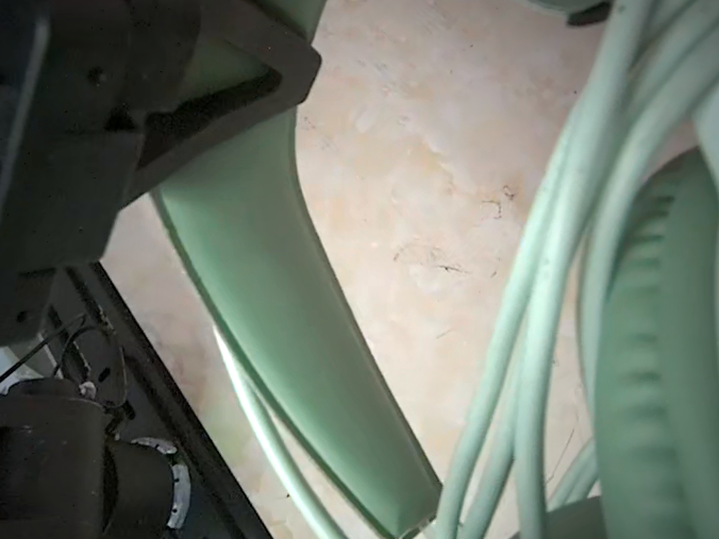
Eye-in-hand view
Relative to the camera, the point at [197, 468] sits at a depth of 19 in.
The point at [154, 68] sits 5 in from the camera.
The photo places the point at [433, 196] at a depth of 18 in.
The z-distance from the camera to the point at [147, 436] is 19 in.
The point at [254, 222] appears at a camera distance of 8 in.
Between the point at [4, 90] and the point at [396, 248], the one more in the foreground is the point at [4, 90].
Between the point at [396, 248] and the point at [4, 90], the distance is 15 in.
